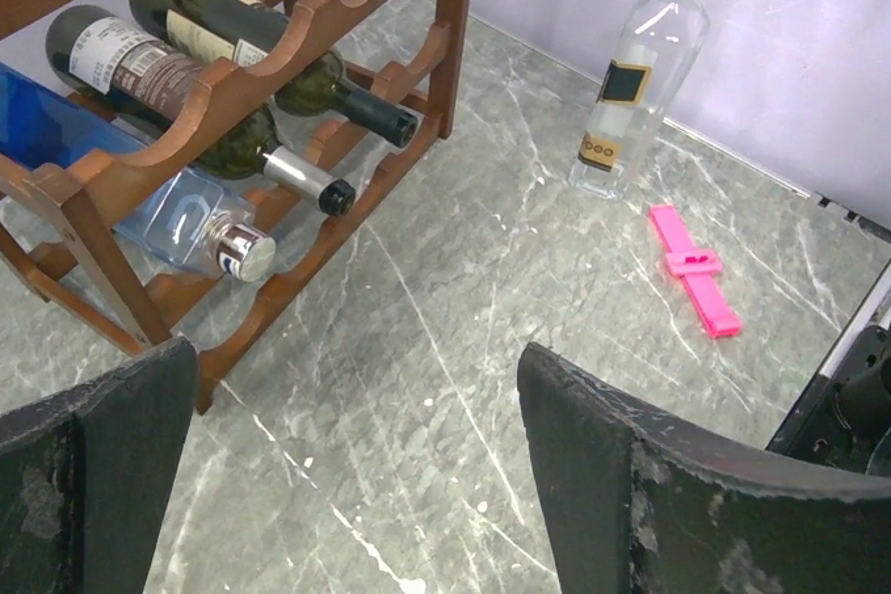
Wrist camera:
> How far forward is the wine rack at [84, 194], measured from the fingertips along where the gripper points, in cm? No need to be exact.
roughly 12 centimeters
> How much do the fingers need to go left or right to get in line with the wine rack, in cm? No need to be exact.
left: 14 centimeters
